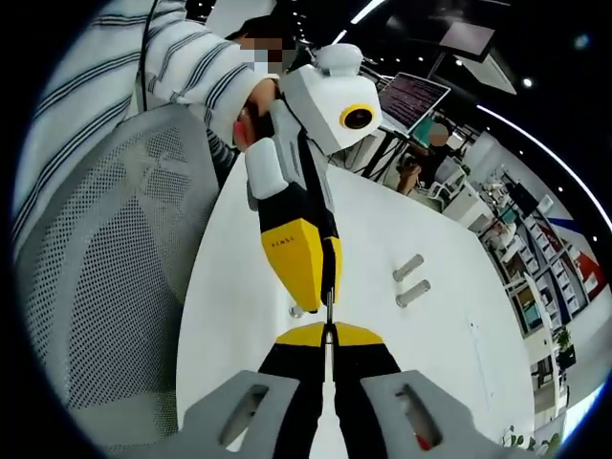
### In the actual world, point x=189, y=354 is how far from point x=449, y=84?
217.6 centimeters

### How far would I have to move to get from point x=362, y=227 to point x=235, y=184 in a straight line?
26.8 centimeters

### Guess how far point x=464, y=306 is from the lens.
40.0 centimeters

